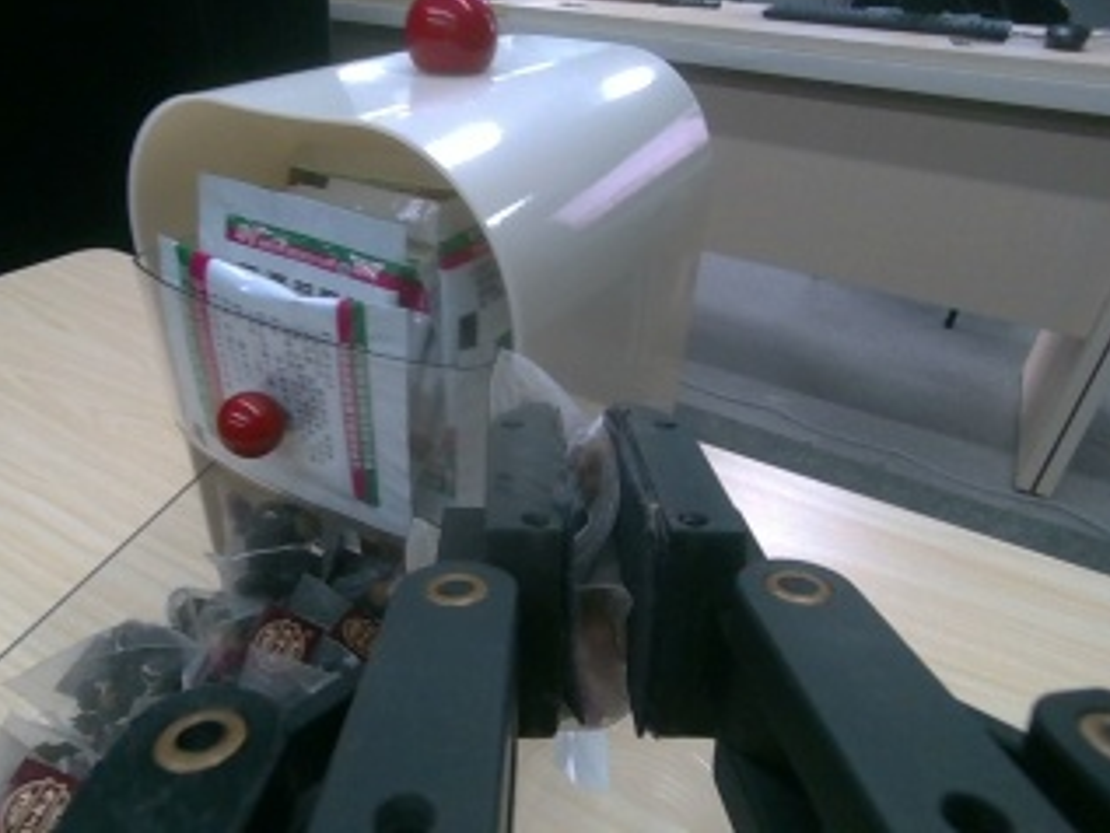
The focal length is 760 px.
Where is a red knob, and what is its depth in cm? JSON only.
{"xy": [250, 414], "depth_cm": 19.2}
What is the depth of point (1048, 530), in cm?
142.2
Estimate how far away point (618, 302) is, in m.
0.225
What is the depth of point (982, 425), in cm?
169.1
